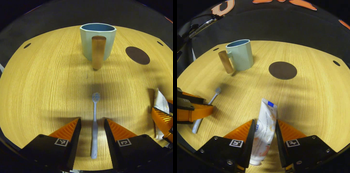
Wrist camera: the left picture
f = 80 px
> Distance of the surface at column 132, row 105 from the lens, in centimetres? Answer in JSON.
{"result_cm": 16.3}
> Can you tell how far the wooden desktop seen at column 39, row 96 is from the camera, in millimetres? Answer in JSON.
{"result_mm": 194}
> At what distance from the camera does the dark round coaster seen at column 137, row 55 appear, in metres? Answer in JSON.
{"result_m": 0.231}
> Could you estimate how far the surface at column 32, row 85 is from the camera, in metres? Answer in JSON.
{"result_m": 0.212}
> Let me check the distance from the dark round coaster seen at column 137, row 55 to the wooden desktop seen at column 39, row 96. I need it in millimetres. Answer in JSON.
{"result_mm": 381}
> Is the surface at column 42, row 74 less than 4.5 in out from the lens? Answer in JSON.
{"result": false}
